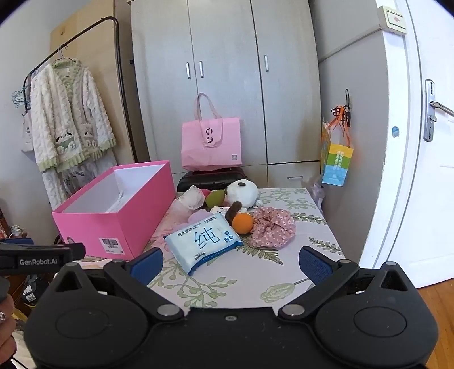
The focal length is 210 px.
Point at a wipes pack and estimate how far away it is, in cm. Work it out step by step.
Location: (210, 237)
Opposite edges: (175, 257), (229, 225)
Size in the image = √((229 − 175)² + (257 − 225)²) = 63 px
Real size ≈ 11.5 cm
Distance from the camera = focal length × real size ÷ size in the image = 210 × 11.5 ÷ 63 = 38.3 cm
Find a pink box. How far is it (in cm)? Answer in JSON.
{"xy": [115, 214], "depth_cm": 31.6}
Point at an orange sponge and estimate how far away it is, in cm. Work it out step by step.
Location: (243, 222)
Opposite edges: (232, 223), (253, 223)
Size in the image = 253 − 232 = 21 px
Real size ≈ 4.1 cm
Distance from the camera = focal length × real size ÷ size in the image = 210 × 4.1 ÷ 21 = 41.0 cm
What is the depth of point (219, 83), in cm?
102.5
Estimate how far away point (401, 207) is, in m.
0.60
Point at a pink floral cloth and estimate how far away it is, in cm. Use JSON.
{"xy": [275, 228], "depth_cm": 38.5}
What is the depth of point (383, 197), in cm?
60.9
